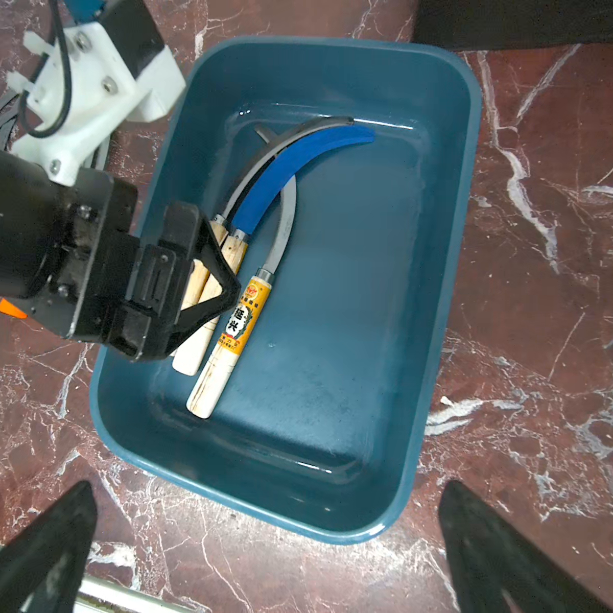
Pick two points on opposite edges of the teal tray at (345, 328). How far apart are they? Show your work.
Real size ≈ 35.6 cm
Edges: (235, 510), (338, 39)
Size in pixels = sqrt((338 - 235)^2 + (510 - 39)^2) = 482 px
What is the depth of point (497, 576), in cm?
7.5
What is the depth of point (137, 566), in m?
0.315
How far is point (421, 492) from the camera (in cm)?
28.1
